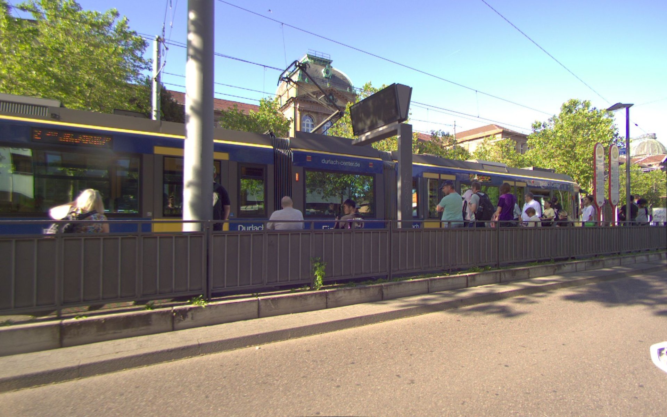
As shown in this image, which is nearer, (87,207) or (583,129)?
(87,207)

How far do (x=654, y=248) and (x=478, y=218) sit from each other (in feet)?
28.5

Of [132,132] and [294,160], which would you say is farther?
[294,160]

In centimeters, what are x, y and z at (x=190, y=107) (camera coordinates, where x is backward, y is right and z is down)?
(-426, -182, -123)

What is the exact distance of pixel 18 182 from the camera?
8.04 m

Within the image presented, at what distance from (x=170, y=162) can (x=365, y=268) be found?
6.70 m

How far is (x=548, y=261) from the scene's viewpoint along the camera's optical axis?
7800mm

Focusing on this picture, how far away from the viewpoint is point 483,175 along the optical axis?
41.9 feet

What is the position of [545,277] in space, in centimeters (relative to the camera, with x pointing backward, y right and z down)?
(-718, 440, 134)

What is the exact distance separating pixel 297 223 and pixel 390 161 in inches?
242

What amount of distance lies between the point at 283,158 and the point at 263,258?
14.9ft

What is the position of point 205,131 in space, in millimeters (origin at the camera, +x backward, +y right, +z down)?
(-4348, -1657, -969)

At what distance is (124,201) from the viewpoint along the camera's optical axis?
682 centimetres

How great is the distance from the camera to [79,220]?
3.50m

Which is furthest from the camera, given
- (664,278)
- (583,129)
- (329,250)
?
(583,129)

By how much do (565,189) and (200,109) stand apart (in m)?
17.2

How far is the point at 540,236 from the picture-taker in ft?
26.0

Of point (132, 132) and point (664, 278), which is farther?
point (664, 278)

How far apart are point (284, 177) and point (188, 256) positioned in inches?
190

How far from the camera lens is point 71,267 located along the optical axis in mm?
3478

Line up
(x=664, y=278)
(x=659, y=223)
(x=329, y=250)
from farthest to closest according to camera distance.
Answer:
(x=659, y=223), (x=664, y=278), (x=329, y=250)

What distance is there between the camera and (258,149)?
8.29 m

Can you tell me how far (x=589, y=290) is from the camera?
6.63 m
